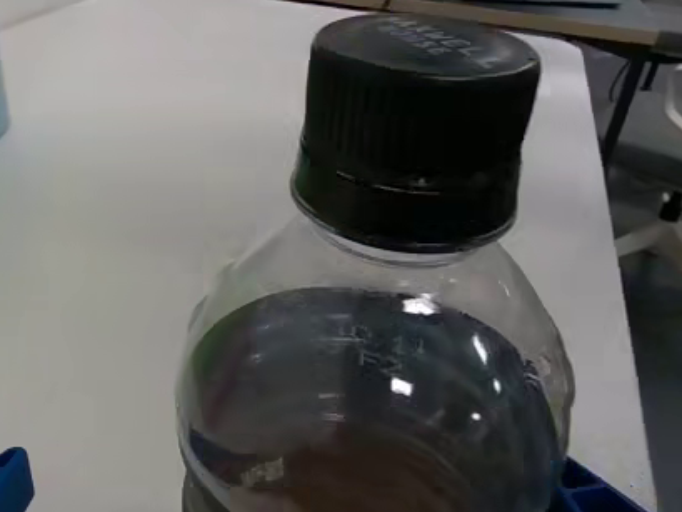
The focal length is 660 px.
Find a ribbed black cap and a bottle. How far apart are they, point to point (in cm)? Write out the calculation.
Ribbed black cap: pixel (392, 130), depth: about 7.6 cm
Bottle: pixel (366, 434), depth: about 9.1 cm
Gap across the image: about 3.9 cm
Depth gap = 9.1 - 7.6 = 1.5 cm
Distance = sqrt(gap across the image^2 + depth gap^2) = sqrt(3.9^2 + 1.5^2) = 4.2 cm
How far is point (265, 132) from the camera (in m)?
0.51
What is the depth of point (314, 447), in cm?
9.2
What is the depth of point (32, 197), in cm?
41.5
